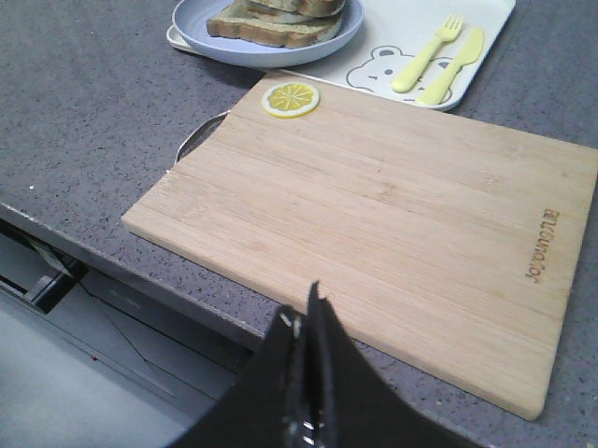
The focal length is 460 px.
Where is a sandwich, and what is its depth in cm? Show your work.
Position in the image: (291, 23)
Edge pixels: (206, 24), (340, 24)
Span in pixels = 340 - 206 = 134 px
Physical span ≈ 15.7 cm
Depth = focal length × physical span / span in pixels = 460 × 15.7 / 134 = 53.9 cm
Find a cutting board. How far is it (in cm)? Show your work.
Position in the image: (436, 224)
Edge pixels: (221, 124), (569, 288)
Span in pixels = √((569 - 221)² + (288 - 124)²) = 385 px
Physical span ≈ 32.2 cm
Depth = focal length × physical span / span in pixels = 460 × 32.2 / 385 = 38.5 cm
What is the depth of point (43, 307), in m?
0.625
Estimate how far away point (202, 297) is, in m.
0.346
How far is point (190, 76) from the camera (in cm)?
54.7
